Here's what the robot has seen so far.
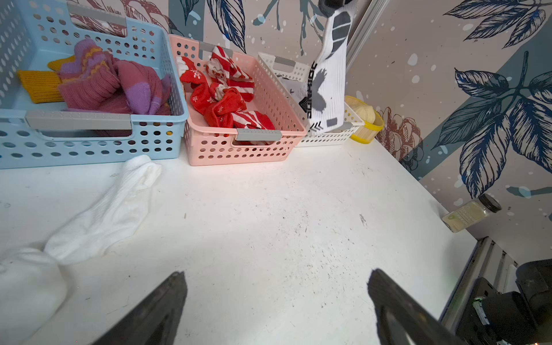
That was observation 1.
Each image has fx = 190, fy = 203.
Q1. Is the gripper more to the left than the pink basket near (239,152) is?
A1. no

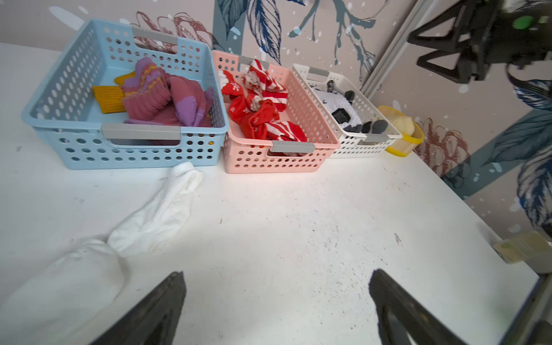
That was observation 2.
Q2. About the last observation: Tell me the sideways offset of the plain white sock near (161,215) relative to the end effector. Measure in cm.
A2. left 13.9

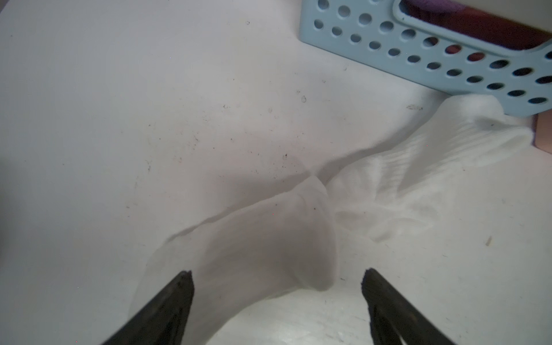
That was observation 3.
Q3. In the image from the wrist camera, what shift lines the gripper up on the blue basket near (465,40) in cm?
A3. right 11.3, up 10.0

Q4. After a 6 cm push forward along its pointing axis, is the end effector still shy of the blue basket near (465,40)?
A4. yes

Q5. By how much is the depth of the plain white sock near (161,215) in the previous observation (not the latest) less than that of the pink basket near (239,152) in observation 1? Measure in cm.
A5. 9.6

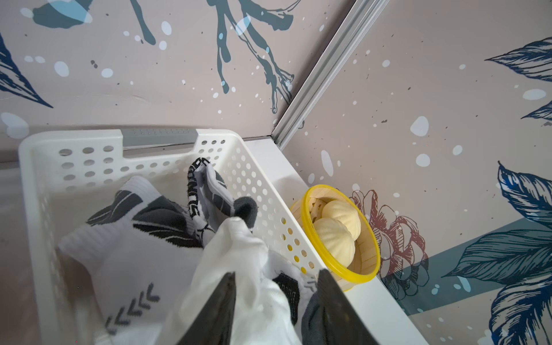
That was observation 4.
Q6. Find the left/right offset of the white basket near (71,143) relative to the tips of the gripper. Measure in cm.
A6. left 17.6

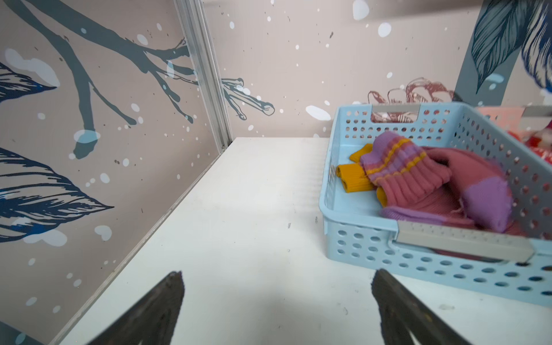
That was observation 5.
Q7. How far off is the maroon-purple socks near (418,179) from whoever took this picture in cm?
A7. 22.5

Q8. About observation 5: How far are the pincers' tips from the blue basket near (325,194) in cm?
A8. 11.6

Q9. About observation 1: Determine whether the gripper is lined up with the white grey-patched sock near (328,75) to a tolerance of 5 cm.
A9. no

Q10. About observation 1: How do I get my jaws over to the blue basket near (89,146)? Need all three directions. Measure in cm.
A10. left 22.5, up 0.5, forward 15.9

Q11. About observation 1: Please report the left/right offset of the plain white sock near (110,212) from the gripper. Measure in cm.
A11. left 18.1

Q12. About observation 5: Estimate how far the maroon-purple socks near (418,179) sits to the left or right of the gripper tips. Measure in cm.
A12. right 16.6

